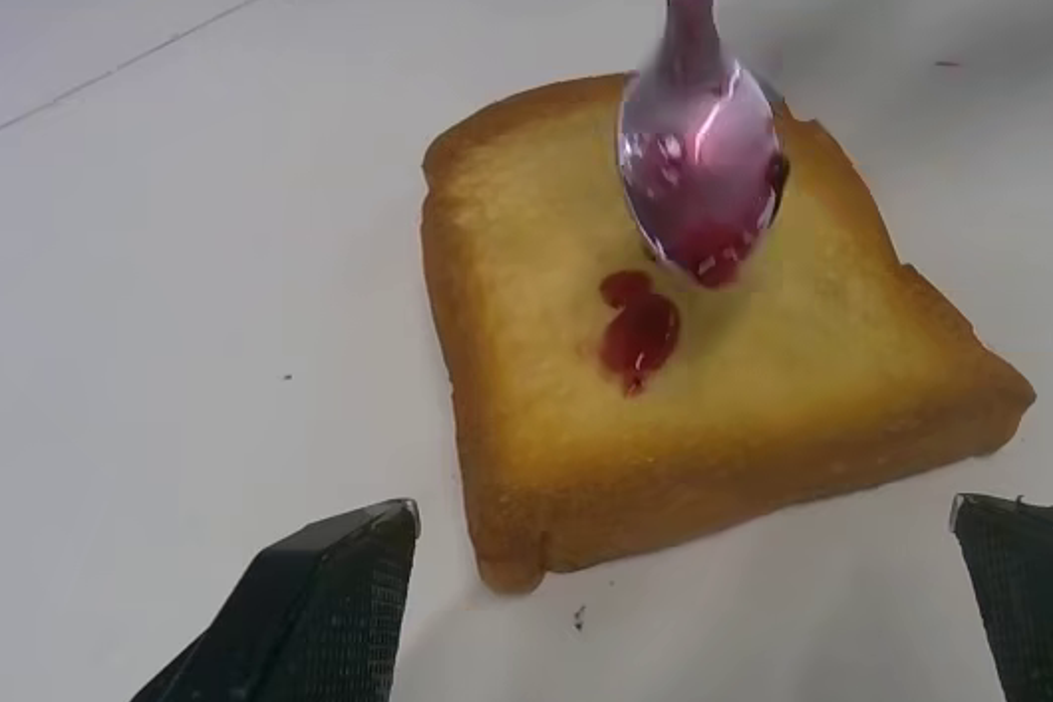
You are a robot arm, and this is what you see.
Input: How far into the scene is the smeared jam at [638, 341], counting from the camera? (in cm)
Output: approximately 16 cm
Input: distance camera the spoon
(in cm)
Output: approximately 12 cm
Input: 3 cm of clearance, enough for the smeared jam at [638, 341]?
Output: yes
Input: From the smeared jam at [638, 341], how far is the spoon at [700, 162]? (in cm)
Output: approximately 5 cm
